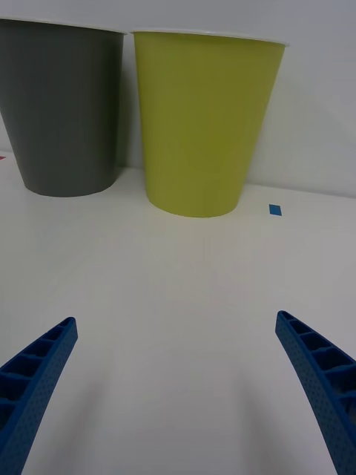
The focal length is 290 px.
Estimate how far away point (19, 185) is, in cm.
48.8
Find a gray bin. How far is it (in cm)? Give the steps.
Location: (59, 102)
Edges: (53, 195), (62, 25)
Span in pixels = √((62 - 53)² + (195 - 25)²) = 170 px
Physical span ≈ 22.7 cm
Depth = focal length × physical span / span in pixels = 290 × 22.7 / 170 = 38.7 cm
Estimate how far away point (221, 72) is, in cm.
32.0
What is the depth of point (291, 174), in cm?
55.7
